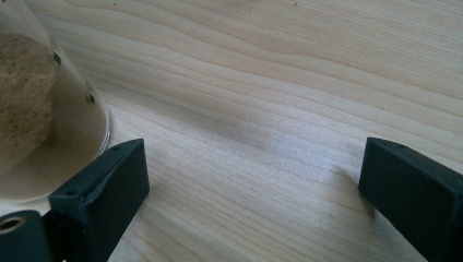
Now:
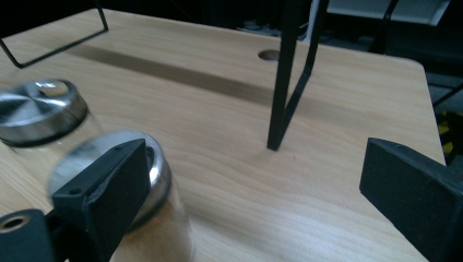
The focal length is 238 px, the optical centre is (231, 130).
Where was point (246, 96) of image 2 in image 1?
out of view
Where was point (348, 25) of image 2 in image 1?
out of view
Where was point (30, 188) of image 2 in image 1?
out of view
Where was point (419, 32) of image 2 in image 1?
out of view
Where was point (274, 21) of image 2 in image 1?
out of view
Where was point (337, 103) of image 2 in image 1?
out of view
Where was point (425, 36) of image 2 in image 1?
out of view
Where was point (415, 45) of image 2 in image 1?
out of view
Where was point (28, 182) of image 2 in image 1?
out of view
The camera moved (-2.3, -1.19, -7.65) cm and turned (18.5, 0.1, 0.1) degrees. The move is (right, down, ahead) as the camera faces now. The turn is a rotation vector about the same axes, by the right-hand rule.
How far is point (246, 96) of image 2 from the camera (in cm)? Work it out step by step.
Same point in image 1: out of view, so can't triangulate
Depth ≈ 38.2 cm
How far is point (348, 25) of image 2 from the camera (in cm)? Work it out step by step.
Same point in image 1: out of view, so can't triangulate
Depth ≈ 215.9 cm
